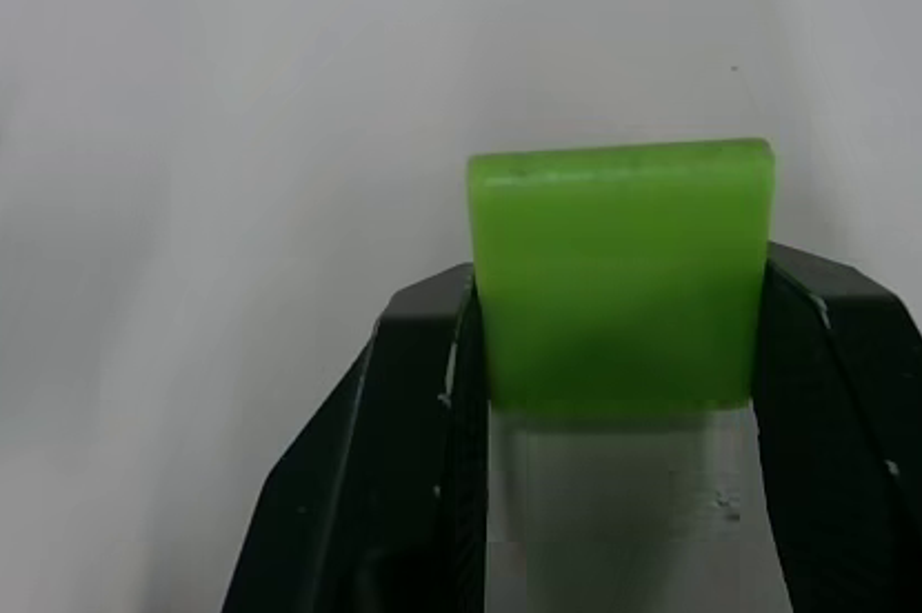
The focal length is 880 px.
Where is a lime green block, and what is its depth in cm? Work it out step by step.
Location: (618, 256)
Edge pixels: (479, 291), (763, 274)
Apparent size = √((763 - 479)² + (291 - 274)²) = 285 px
Actual size ≈ 2.8 cm
Distance = focal length · actual size / apparent size = 880 · 2.8 / 285 = 8.6 cm
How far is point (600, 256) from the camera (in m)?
0.084
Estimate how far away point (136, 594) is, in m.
0.098
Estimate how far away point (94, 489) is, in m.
0.105
